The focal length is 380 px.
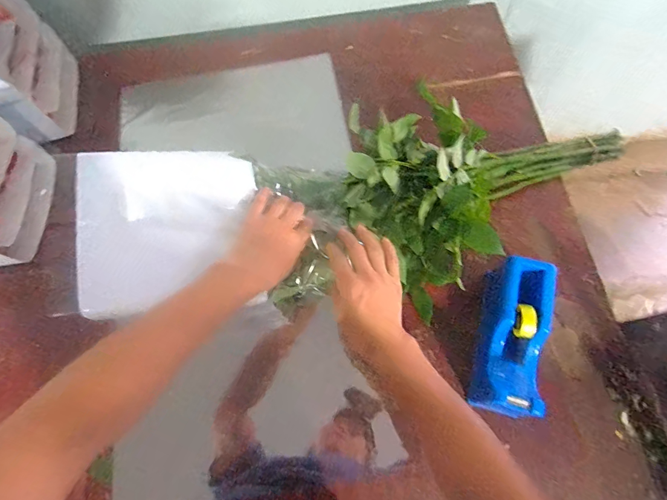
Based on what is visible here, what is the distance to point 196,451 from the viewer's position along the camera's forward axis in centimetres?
66.6

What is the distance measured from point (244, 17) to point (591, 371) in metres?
0.979

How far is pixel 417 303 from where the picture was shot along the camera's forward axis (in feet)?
1.885

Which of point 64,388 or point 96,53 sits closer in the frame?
point 64,388

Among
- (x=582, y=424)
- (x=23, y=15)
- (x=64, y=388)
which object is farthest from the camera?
(x=23, y=15)

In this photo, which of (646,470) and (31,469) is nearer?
(31,469)

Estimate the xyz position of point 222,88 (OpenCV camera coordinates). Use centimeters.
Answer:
(-21.7, -31.6, 74.7)

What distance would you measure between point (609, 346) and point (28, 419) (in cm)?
66.8

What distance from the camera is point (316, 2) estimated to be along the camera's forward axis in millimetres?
915

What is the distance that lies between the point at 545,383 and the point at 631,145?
1469 mm

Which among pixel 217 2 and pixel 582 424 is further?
pixel 217 2

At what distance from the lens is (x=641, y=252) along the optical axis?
1363 mm

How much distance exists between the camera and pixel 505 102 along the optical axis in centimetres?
73.7

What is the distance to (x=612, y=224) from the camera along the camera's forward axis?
145.1 centimetres

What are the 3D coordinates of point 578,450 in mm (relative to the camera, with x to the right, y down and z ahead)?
(327, 267, 509)

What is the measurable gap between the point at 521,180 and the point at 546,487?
435mm

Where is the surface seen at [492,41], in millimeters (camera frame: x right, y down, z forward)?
(321, -422, 773)

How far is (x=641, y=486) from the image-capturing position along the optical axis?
0.474 metres

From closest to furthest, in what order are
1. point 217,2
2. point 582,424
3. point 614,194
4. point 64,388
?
point 64,388, point 582,424, point 217,2, point 614,194

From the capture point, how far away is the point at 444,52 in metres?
0.785

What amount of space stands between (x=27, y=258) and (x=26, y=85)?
1.010 feet

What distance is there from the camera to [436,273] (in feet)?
1.788

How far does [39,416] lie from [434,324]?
1.516 ft
